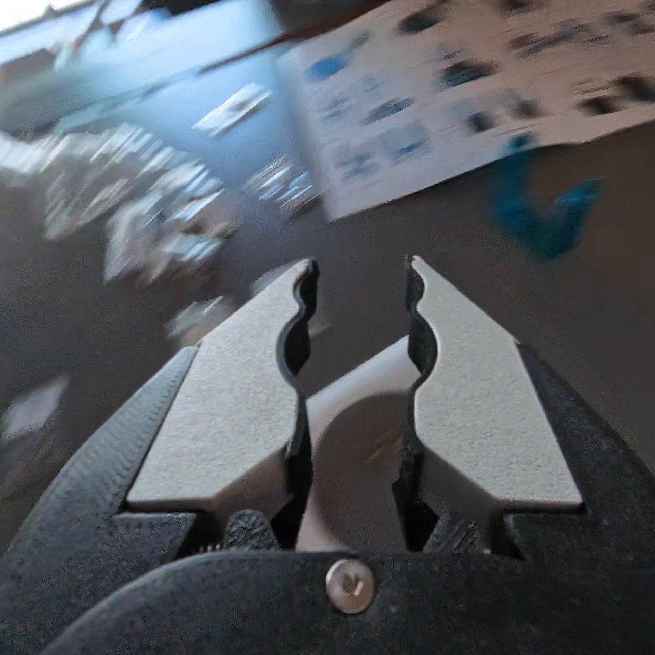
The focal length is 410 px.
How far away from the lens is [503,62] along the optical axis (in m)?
0.36

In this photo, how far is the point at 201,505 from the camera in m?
0.07

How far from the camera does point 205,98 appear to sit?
1.492 feet

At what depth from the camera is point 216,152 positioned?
40.0 cm

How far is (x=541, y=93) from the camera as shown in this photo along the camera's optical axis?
0.33 metres

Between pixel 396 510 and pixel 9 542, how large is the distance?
22.3 cm

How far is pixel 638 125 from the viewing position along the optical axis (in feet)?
0.96

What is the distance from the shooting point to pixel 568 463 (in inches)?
2.62

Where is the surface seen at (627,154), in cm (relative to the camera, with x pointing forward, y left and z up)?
(28.3, -23.0, 13.3)

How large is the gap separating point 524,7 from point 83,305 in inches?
20.53

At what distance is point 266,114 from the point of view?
1.355 ft

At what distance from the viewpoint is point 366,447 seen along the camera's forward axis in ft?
0.77

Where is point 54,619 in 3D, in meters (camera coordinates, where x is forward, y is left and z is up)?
(0.057, 0.033, -0.035)

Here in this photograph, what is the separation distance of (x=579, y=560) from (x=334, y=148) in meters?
0.37

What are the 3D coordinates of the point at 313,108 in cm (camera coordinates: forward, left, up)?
(40.0, 1.2, 22.3)
